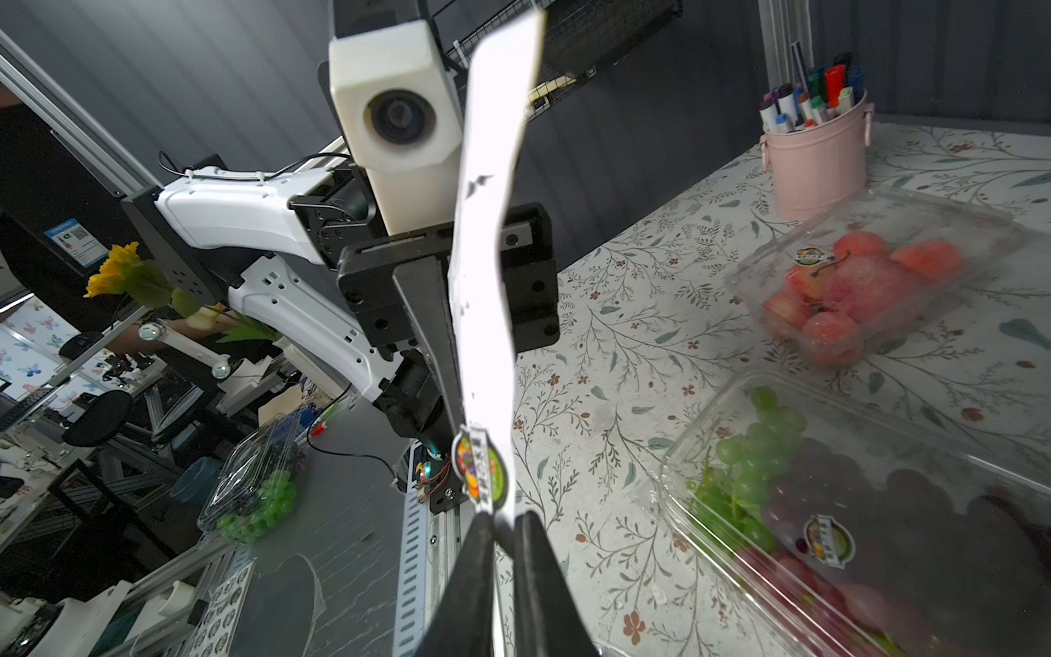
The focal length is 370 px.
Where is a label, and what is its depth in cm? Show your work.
Position in the image: (830, 541)
Endpoints: (815, 557), (841, 525)
Size in the image = sqrt((841 - 815)^2 + (557 - 525)^2) = 41 px
Real size ≈ 2.2 cm
Depth = focal length * real size / size in the image = 370 * 2.2 / 41 = 19.9 cm
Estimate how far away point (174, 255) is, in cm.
36.1
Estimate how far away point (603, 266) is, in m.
0.65
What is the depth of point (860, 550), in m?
0.20
